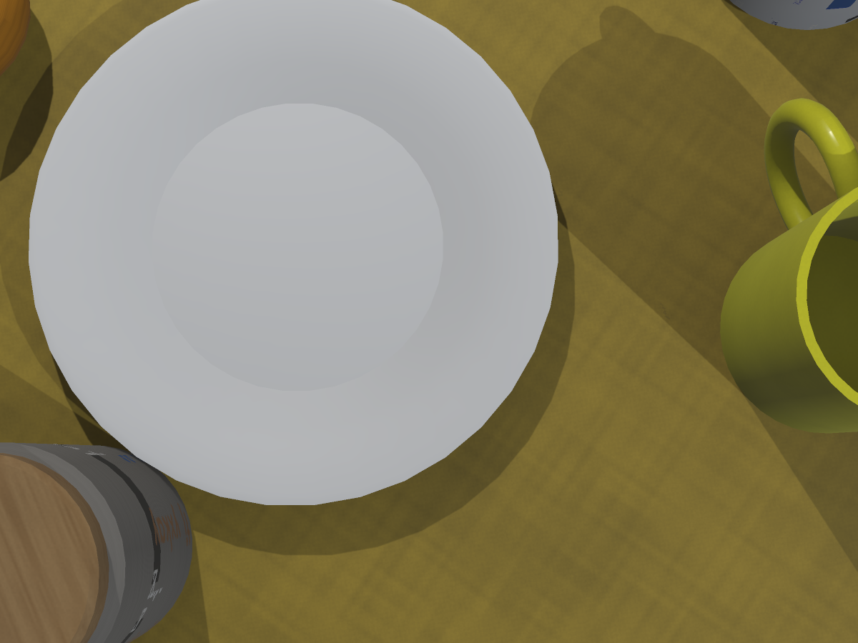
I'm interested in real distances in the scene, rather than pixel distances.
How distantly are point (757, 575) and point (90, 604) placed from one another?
243 mm

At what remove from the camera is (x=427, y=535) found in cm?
48.2

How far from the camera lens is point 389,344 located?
0.485 m

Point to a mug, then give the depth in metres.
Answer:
(777, 287), 0.411 metres

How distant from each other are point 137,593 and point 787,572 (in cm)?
23.0

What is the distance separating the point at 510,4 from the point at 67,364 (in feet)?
0.677

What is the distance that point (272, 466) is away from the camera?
470 millimetres

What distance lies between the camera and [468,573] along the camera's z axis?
1.578ft

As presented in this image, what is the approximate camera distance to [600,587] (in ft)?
1.577

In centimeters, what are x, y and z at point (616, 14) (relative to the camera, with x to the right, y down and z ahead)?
(6.9, -11.4, 50.1)

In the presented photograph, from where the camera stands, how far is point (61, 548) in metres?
0.351

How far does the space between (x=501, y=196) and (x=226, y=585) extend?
16.9 centimetres

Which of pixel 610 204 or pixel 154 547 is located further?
pixel 610 204

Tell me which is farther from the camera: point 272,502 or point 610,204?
point 610,204

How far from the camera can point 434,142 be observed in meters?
0.488

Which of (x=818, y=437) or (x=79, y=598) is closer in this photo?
(x=79, y=598)

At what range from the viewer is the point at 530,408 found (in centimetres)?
48.7

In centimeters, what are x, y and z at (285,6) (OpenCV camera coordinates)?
(-5.1, -11.2, 48.4)
